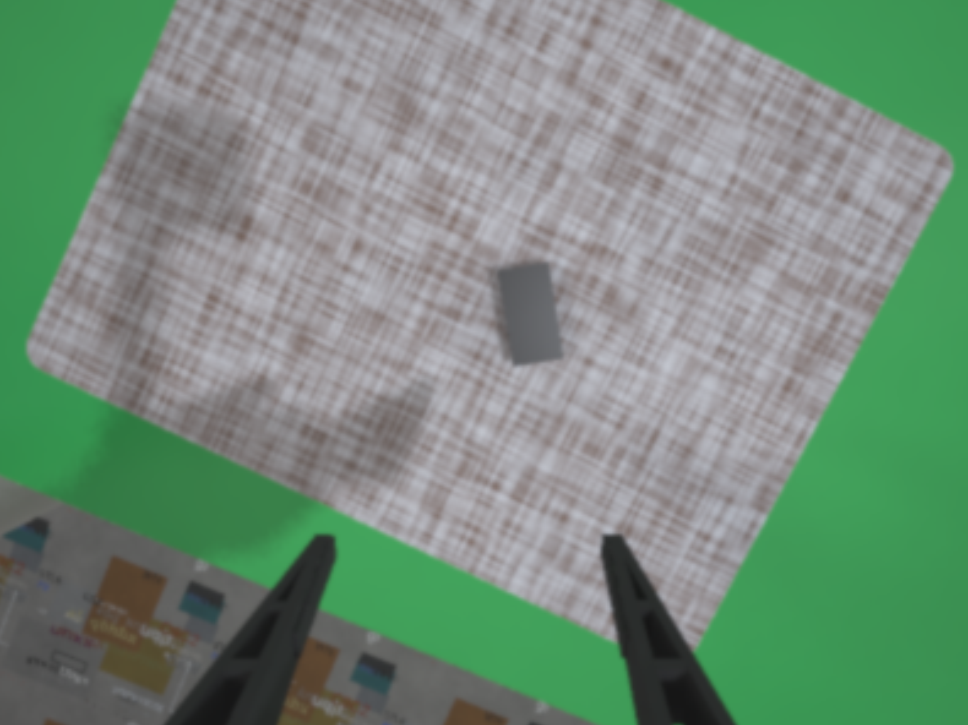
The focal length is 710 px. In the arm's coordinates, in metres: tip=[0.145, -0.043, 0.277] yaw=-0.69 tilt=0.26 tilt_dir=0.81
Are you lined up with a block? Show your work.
Block: pixel (530, 314)
Going straight down, the gripper lands at: (483, 393)
Gap right in the image ≈ 0.026 m
Gap up in the image ≈ 0.047 m
Image right, in the arm's axes = (cos(yaw), sin(yaw)) = (cos(-0.69), sin(-0.69)) = (0.771, -0.637)
Image up, in the arm's axes = (-sin(yaw), cos(yaw)) = (0.637, 0.771)
Move = gap right * image right + gap up * image up = 0.026 * (0.771, -0.637) + 0.047 * (0.637, 0.771) = (0.050, 0.020) m
Goal = tip + move = (0.145, -0.043) + (0.050, 0.020) = (0.195, -0.023) m
Distance to move = sqrt(0.050^2 + 0.020^2) = 0.054 m
Lined up (within 0.02 m)? 0.054 >= 0.02, so no
